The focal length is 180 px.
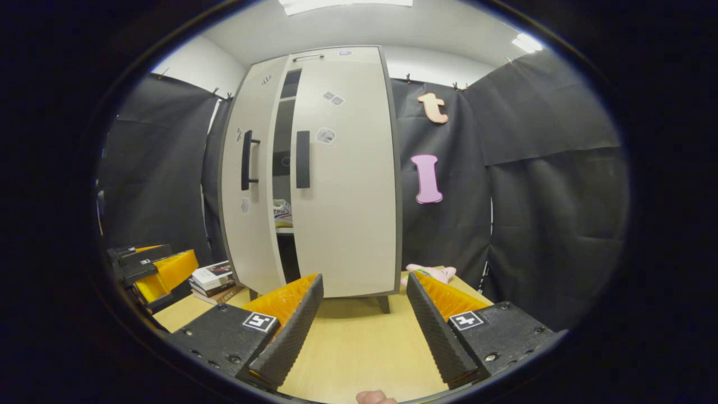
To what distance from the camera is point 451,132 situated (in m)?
0.929

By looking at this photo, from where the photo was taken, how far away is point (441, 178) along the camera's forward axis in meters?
0.947

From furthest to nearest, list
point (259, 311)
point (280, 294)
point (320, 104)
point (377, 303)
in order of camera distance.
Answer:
point (377, 303) > point (320, 104) > point (280, 294) > point (259, 311)

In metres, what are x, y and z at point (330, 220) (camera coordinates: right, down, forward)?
(-0.070, 0.037, 0.417)

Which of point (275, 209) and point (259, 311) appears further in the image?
point (275, 209)

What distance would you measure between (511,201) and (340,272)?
1019 millimetres

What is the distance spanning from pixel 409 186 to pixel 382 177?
552 mm

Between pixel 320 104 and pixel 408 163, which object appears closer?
pixel 320 104

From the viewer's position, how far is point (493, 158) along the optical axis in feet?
2.772

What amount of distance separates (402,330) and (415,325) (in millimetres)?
48

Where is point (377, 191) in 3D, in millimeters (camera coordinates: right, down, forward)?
(43, -42, 441)

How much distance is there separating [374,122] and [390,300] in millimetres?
648

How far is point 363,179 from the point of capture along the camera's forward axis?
429 millimetres

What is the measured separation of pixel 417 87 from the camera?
3.168 feet

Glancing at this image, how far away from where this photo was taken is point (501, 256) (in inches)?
33.67

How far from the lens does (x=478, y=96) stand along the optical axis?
2.597ft

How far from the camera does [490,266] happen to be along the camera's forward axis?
3.117 feet
